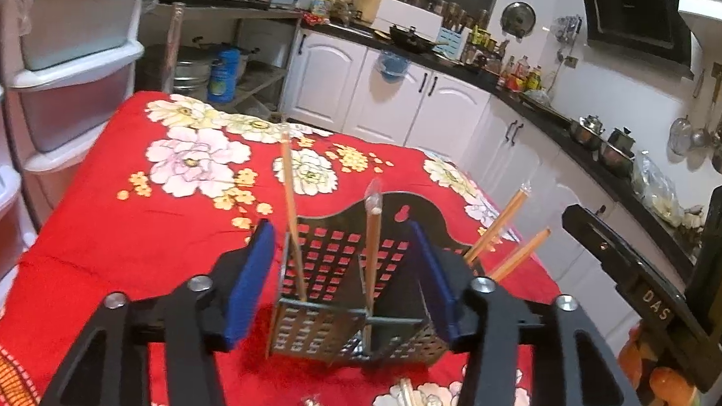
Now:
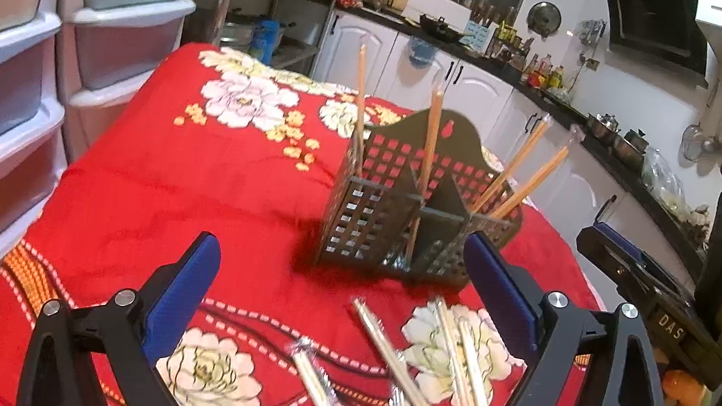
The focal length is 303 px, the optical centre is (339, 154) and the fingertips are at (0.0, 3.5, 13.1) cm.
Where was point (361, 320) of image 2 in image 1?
out of view
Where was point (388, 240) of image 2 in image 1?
[339, 340]
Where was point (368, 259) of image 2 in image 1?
[321, 353]
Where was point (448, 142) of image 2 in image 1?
[404, 226]
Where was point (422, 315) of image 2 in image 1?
[384, 403]
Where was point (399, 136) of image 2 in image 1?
[344, 226]
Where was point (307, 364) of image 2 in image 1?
out of view
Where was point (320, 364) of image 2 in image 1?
out of view
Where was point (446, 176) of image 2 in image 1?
[405, 260]
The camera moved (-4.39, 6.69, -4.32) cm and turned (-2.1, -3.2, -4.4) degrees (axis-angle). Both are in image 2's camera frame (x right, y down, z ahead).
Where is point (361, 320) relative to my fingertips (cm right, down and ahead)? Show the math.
Same point in image 1: out of view, so can't triangulate
Depth by eye: about 22.5 cm
Right of the camera: about 1.8 cm
Down from the camera: about 13.9 cm
Offset = (right, down, depth) - fingertips = (1.8, 13.9, 22.5) - (0.0, 3.5, 13.1) = (1.8, 10.4, 9.4) cm
Between the fingers? no
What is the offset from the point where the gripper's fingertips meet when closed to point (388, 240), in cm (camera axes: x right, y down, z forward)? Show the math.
Same point in image 1: (339, 340)
Lens distortion: too large to triangulate
Depth by eye: about 26.0 cm
Right of the camera: about 4.4 cm
Down from the camera: about 7.7 cm
Offset = (right, down, depth) - fingertips = (4.4, 7.7, 26.0) - (0.0, 3.5, 13.1) = (4.4, 4.2, 12.9) cm
Between the fingers? no
